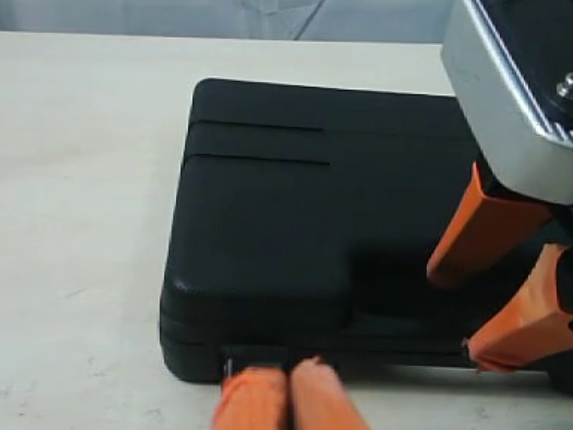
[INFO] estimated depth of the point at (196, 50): 0.684 m.
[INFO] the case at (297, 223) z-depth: 0.365 m.
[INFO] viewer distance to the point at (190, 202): 0.372 m.
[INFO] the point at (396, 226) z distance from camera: 0.378 m.
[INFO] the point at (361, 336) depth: 0.335 m.
